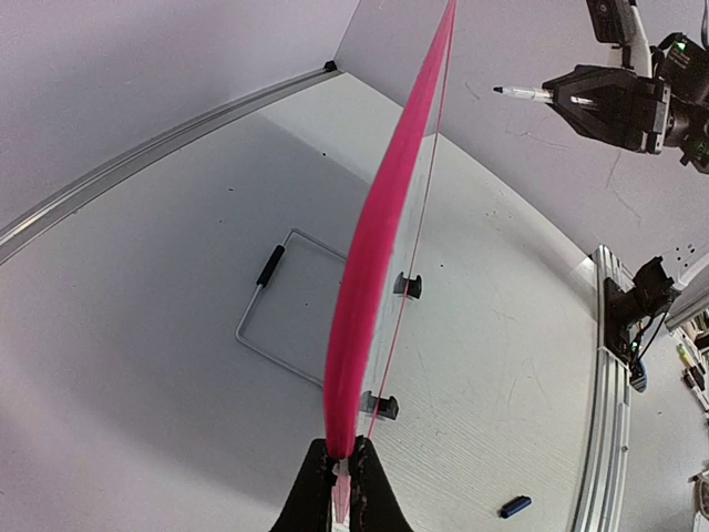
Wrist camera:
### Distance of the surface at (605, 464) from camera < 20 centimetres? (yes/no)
no

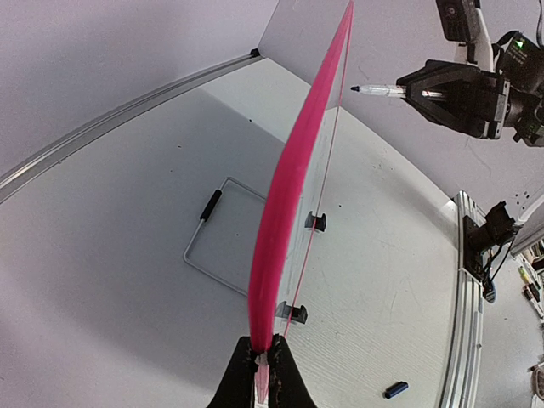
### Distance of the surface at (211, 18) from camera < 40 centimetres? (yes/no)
no

